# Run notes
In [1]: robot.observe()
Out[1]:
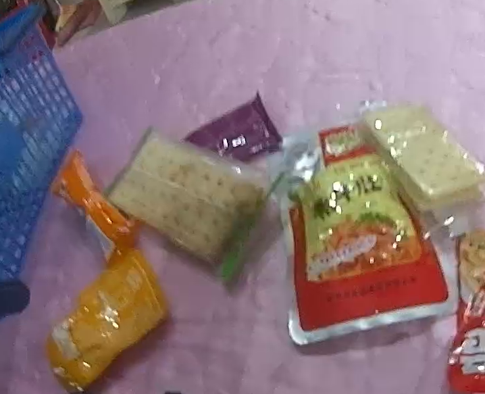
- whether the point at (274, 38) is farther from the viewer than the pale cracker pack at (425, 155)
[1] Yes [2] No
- [1]
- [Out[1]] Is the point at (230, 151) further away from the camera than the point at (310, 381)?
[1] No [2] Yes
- [2]
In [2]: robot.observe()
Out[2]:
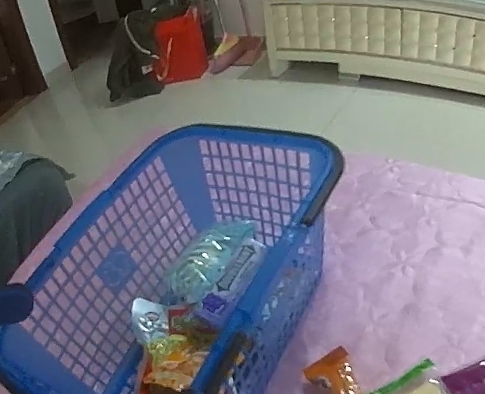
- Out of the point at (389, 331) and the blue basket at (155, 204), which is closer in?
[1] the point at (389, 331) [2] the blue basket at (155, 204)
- [1]
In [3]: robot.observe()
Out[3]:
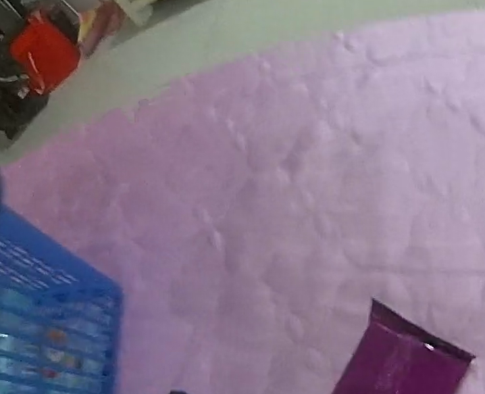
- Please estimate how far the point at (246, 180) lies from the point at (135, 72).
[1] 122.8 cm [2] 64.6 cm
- [1]
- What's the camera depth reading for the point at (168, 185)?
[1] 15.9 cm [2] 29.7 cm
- [2]
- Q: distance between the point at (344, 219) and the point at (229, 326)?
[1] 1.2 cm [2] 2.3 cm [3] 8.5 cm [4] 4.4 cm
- [3]
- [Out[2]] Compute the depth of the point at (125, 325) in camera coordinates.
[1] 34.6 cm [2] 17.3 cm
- [1]
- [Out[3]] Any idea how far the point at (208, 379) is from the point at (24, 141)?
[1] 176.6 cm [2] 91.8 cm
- [1]
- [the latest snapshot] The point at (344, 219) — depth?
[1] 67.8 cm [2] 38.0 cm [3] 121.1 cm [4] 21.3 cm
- [4]
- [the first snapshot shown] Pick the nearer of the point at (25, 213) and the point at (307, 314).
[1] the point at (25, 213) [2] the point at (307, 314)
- [2]
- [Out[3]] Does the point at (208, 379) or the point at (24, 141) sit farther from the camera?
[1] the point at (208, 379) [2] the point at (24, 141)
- [2]
